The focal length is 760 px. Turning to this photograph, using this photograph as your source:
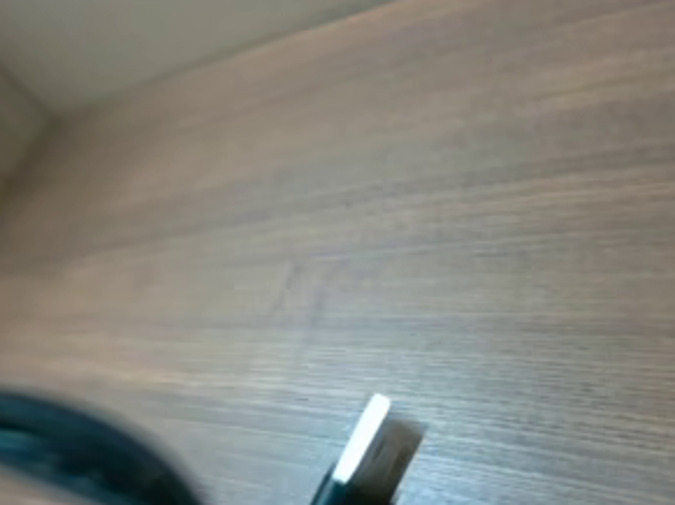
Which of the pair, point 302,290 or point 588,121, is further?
point 302,290

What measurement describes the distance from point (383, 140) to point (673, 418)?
299mm

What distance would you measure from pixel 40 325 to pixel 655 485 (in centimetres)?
54.3

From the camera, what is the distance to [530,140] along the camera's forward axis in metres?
0.436

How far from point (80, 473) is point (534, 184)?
33.7 cm

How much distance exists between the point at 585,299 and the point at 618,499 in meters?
0.099

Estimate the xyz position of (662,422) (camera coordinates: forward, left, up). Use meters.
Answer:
(0.284, -0.127, -0.067)

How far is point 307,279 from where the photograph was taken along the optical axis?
47.6 centimetres

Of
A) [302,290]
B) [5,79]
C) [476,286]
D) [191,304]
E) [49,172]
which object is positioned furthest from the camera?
[5,79]

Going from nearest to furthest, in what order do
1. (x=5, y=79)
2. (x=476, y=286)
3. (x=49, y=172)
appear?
(x=476, y=286), (x=49, y=172), (x=5, y=79)

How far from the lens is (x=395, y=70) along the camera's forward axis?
1.895ft

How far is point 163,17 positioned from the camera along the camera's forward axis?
796mm

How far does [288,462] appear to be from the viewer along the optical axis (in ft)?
1.270

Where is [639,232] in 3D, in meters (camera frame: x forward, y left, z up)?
(0.348, -0.143, 0.009)

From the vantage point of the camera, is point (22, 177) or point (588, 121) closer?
point (588, 121)

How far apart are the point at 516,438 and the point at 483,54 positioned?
29.7cm

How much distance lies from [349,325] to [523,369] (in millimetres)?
119

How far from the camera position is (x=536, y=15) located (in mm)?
512

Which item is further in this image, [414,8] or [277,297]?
[414,8]

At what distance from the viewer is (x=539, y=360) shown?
0.336 metres

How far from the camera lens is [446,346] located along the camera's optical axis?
1.227 ft

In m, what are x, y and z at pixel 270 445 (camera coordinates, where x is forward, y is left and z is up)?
(0.403, 0.035, -0.105)

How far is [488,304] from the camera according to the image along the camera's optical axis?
375mm
